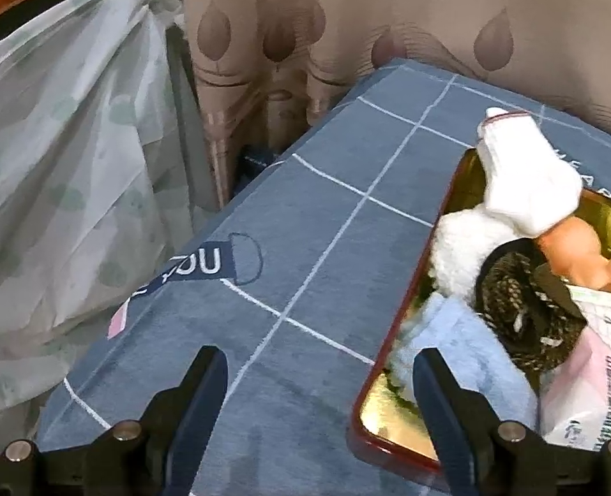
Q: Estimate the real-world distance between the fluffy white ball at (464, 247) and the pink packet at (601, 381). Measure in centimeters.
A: 12
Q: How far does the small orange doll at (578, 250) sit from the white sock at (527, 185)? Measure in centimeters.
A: 6
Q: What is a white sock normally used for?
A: Covering and warming a foot
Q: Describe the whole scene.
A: A red-edged tray with a shiny gold inside sits on a blue bedspread with white lines, holding a mix of soft items and a pink and white packet. A brown curtain with a leaf pattern hangs behind, and a pale, translucent sheet hangs on the left. Black gripper parts show along the bottom edge.
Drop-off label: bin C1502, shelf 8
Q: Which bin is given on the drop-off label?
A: The bin on the label is C1502.
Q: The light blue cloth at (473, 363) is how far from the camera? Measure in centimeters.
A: 19
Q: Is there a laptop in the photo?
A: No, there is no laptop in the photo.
